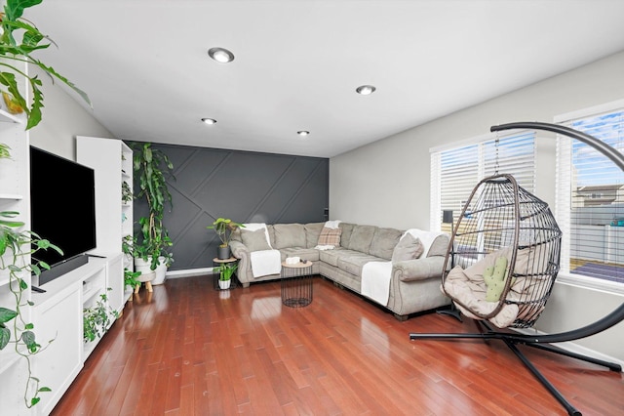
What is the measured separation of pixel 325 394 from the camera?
71.4 inches

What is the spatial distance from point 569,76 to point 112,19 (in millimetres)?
3629

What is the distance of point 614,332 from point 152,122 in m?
5.33

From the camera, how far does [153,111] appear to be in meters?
3.22

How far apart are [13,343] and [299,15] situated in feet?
7.96

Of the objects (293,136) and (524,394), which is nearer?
(524,394)

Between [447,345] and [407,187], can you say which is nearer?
[447,345]

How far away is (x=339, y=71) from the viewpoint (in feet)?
7.49

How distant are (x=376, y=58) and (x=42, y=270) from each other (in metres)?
2.89

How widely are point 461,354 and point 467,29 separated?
2.55 metres

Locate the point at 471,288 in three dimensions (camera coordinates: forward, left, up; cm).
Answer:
(253, -154, -78)

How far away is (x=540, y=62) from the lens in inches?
86.4

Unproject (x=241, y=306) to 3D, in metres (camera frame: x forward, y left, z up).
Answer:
(3.41, 0.92, -1.28)

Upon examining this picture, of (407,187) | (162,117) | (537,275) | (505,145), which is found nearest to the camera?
(537,275)

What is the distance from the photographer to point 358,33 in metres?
1.79

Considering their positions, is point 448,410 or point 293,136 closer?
point 448,410

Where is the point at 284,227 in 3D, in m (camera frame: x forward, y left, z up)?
(5.35, 0.57, -0.39)

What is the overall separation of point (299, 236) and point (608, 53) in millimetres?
4579

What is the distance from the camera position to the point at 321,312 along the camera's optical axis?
3.17 m

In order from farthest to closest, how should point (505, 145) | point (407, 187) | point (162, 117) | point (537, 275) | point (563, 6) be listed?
point (407, 187)
point (162, 117)
point (505, 145)
point (537, 275)
point (563, 6)

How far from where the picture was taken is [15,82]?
108 centimetres

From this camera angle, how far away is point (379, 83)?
8.20 feet

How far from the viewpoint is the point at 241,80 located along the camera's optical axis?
2.43 metres
